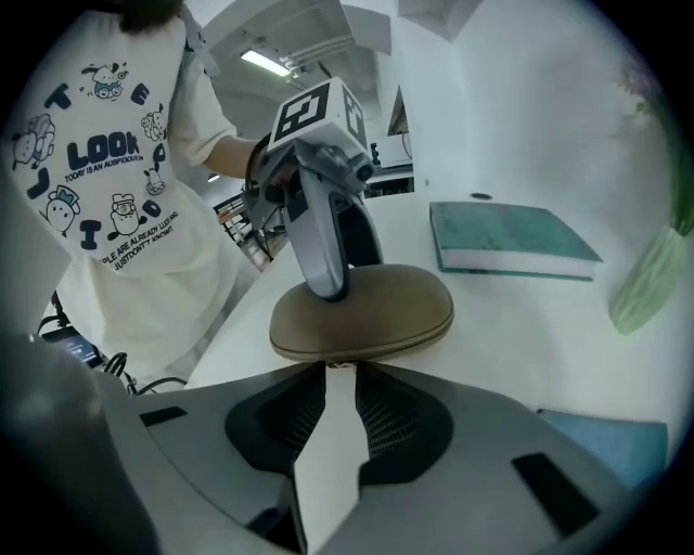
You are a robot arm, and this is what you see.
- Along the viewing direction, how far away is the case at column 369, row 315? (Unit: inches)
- 4.1 in
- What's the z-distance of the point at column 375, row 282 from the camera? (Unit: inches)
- 4.6 in
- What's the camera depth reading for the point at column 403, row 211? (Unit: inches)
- 14.2 in
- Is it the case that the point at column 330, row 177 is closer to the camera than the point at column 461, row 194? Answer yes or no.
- yes
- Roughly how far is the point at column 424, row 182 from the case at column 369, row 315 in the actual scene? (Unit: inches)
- 31.6 in
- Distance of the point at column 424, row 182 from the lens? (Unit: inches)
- 25.6 in
